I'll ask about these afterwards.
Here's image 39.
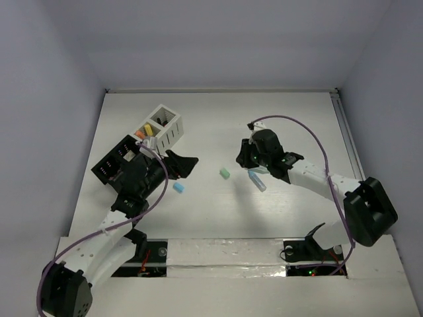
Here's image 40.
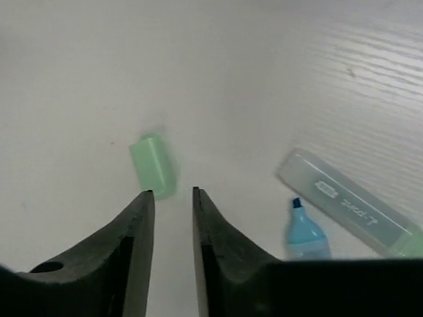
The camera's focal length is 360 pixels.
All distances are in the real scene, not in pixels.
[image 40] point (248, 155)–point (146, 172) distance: 2.7 inches.
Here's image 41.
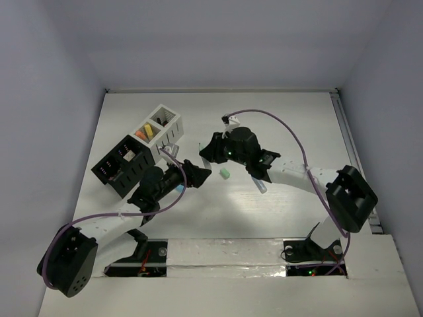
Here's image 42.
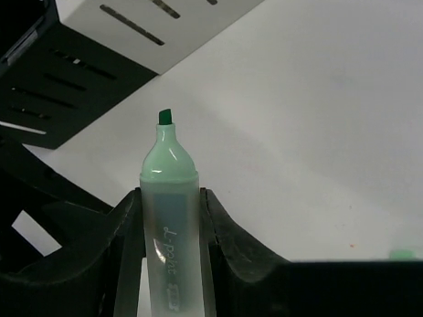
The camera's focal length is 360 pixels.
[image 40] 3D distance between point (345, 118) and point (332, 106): 0.4 inches.
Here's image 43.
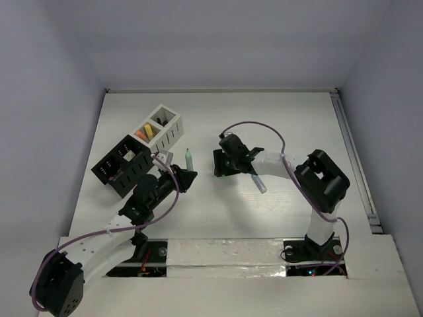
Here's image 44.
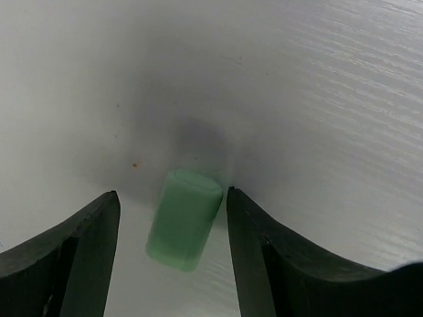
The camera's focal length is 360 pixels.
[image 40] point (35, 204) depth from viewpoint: 11.3 inches.
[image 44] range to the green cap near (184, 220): 5.7 inches.
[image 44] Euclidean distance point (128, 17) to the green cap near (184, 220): 3.3 inches.
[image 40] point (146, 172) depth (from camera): 9.6 inches.
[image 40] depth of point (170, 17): 9.9 inches.
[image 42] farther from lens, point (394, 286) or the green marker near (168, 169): The green marker near (168, 169).
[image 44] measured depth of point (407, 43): 4.8 inches.
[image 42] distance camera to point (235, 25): 13.5 inches.
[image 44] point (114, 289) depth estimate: 7.2 inches.
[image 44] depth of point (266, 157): 5.7 inches.
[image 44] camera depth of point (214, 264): 6.5 inches.
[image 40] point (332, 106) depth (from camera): 8.9 inches.
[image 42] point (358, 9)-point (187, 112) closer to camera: Point (358, 9).
